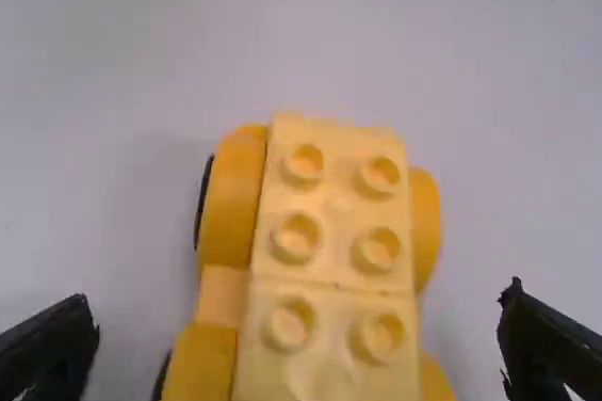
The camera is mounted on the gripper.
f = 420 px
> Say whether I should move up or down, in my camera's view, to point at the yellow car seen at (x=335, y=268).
Up.
